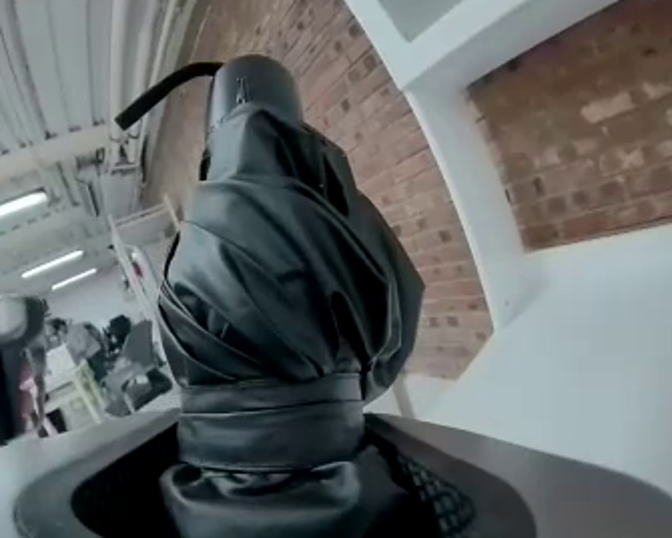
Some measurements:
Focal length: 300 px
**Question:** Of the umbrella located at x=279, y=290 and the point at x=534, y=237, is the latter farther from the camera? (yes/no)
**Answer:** yes

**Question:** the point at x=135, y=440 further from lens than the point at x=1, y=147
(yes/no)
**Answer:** no

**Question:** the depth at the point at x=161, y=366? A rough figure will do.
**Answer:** approximately 194cm

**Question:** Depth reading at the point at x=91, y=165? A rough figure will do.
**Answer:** approximately 252cm

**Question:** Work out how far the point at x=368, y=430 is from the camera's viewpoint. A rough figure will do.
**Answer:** approximately 9cm

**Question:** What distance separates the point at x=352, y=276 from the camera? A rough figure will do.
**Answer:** approximately 9cm

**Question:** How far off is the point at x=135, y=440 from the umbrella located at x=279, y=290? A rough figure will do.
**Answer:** approximately 6cm

